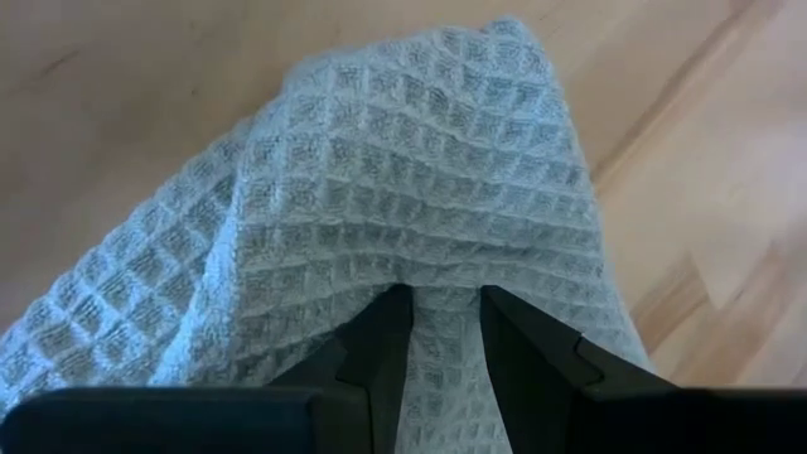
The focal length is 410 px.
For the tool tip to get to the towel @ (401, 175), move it 1 cm left, 4 cm up and 0 cm back.
